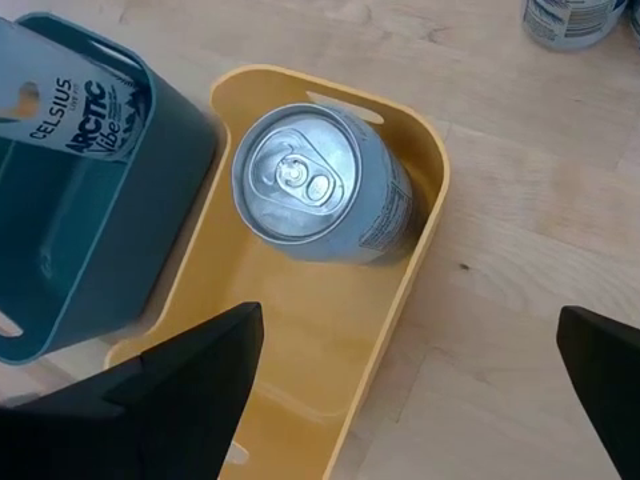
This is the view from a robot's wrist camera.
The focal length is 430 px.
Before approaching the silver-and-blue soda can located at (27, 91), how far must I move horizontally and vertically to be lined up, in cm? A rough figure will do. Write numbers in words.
Seventeen centimetres to the left, then five centimetres up.

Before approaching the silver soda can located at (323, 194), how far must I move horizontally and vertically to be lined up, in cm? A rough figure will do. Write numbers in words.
Three centimetres to the left, then two centimetres up.

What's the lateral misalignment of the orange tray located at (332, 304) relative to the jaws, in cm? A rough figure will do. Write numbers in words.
Four centimetres to the left.

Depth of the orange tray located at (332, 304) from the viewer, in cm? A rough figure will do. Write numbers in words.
Twenty-nine centimetres.

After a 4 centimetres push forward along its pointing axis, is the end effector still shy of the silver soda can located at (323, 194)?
Yes.

